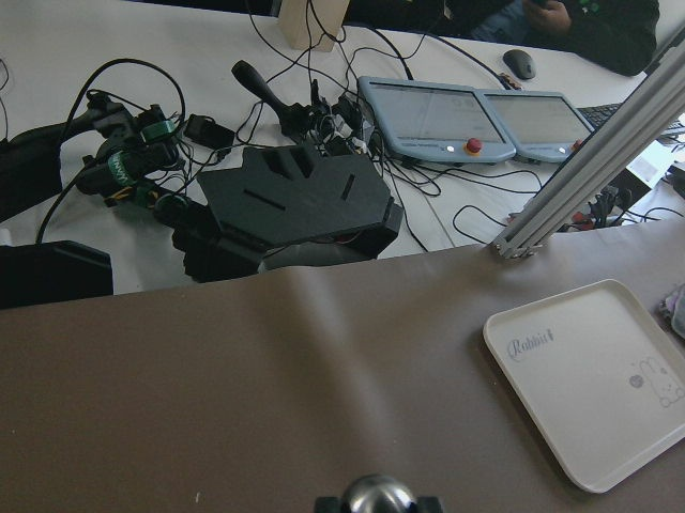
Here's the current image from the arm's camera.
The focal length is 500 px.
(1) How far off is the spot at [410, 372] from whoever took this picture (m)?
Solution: 0.541
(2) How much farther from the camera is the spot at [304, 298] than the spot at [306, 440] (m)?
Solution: 0.084
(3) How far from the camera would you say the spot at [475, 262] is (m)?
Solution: 0.675
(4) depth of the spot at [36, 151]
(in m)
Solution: 0.576
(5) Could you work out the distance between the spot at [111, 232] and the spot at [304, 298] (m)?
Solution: 0.276
